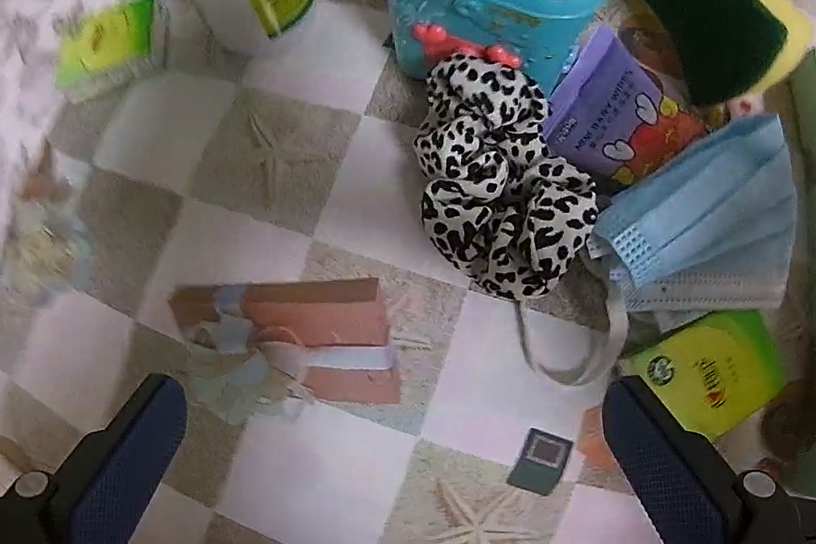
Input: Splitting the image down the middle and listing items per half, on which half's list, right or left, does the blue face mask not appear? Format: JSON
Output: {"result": "left"}
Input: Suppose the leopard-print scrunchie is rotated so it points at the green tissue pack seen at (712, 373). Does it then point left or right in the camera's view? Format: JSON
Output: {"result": "right"}
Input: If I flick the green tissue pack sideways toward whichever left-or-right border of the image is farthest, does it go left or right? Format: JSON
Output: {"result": "left"}
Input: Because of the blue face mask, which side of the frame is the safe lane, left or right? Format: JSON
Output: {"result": "left"}
